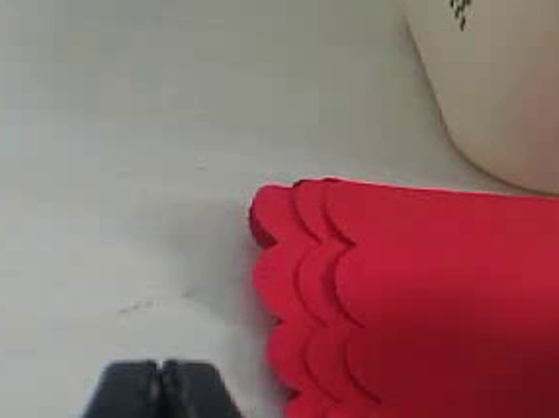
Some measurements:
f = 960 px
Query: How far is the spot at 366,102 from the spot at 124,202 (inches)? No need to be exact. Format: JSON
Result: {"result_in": 7}
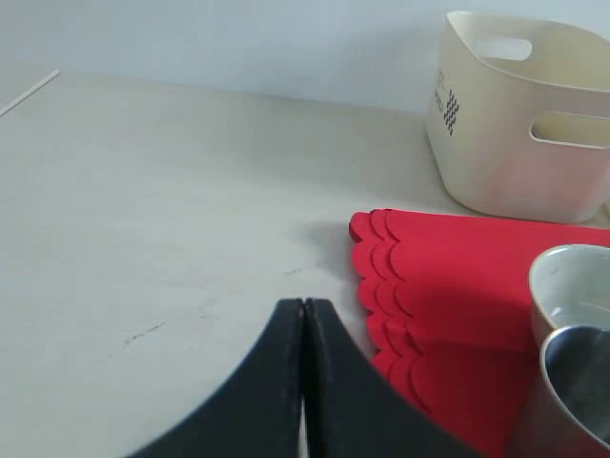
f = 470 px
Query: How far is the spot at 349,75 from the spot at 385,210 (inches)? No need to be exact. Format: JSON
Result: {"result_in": 11}
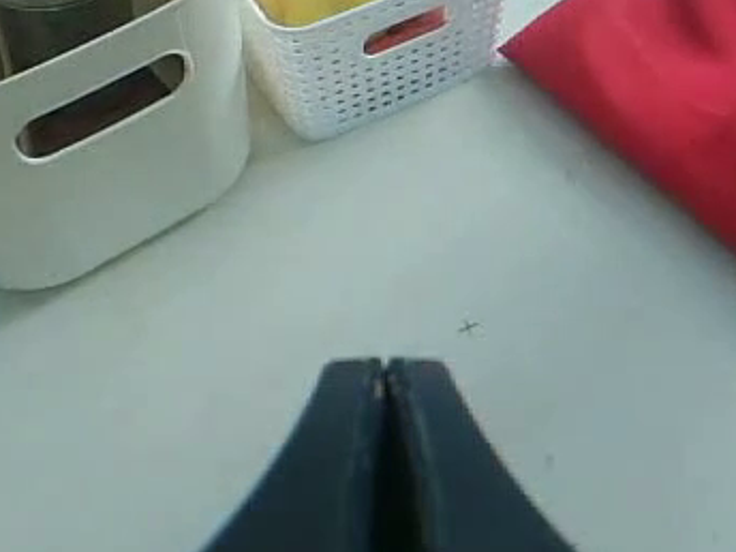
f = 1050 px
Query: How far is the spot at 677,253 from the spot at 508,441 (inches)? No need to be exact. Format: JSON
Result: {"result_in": 5}
